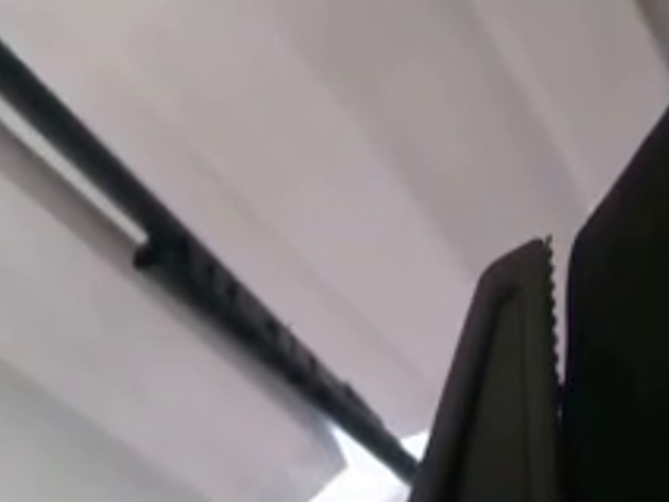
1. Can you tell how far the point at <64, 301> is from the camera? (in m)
1.090 m
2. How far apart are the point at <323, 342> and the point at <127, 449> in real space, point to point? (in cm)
25.7 cm
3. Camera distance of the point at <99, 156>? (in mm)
585 mm
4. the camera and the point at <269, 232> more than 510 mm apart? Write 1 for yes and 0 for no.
1
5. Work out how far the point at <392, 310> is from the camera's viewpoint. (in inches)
48.7 in
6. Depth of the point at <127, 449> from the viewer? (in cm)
122.0 cm
